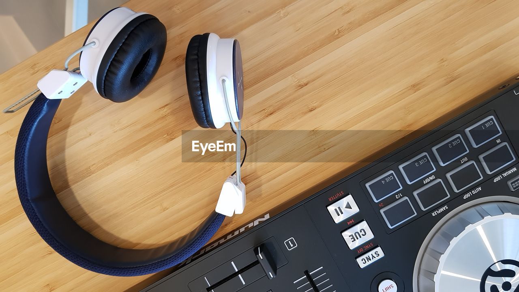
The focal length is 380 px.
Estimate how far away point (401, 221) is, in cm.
30.9
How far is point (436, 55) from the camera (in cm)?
33.0
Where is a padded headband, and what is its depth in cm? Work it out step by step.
Pixel: (66, 225)
Edges: (14, 156), (161, 270)
Size in the image = √((161 − 14)² + (270 − 156)²) = 186 px
Actual size ≈ 15.1 cm
Distance from the camera = focal length × actual size / size in the image = 380 × 15.1 / 186 = 30.8 cm
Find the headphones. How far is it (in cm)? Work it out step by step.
Pixel: (120, 82)
Edges: (68, 258), (195, 36)
Size in the image = √((195 − 68)² + (258 − 36)²) = 256 px
Actual size ≈ 19.4 cm
Distance from the camera = focal length × actual size / size in the image = 380 × 19.4 / 256 = 28.8 cm
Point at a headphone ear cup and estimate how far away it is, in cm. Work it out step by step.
Pixel: (198, 80)
Edges: (195, 35), (202, 127)
Size in the image = √((202 − 195)² + (127 − 35)²) = 92 px
Actual size ≈ 6.6 cm
Distance from the camera = focal length × actual size / size in the image = 380 × 6.6 / 92 = 27.3 cm
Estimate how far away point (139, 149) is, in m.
0.330
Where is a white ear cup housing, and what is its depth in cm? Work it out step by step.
Pixel: (227, 74)
Edges: (222, 38), (223, 125)
Size in the image = √((223 − 222)² + (125 − 38)²) = 87 px
Actual size ≈ 6.3 cm
Distance from the camera = focal length × actual size / size in the image = 380 × 6.3 / 87 = 27.5 cm
